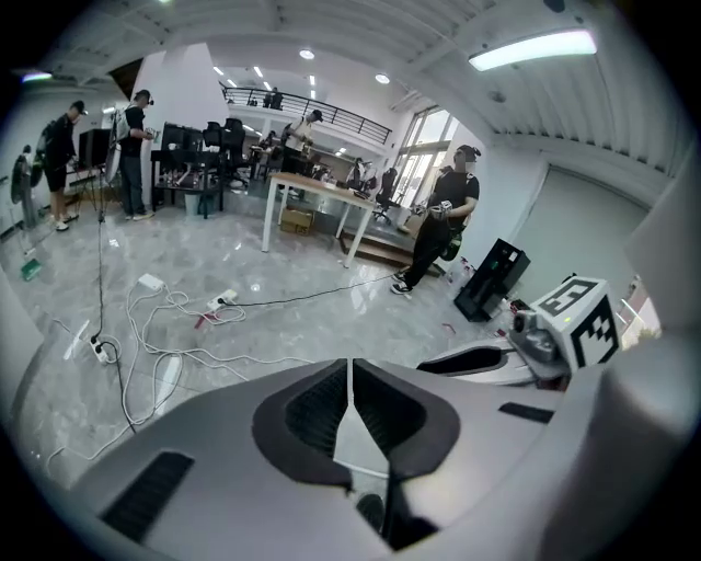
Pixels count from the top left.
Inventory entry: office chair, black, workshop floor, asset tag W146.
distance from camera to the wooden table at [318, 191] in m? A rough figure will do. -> 1.3
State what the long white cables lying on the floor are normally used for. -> They are normally used to carry electrical power to devices.
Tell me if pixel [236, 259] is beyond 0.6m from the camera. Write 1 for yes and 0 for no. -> 1
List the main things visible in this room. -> There are several people, a table with a wooden top, office chairs, cables on a shiny floor, a balcony with a railing, and a block with black-and-white markers.
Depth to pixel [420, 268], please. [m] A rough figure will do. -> 1.8
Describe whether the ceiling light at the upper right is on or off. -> The ceiling light at the upper right is on.
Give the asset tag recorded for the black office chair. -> The asset tag recorded for the black office chair is W146.
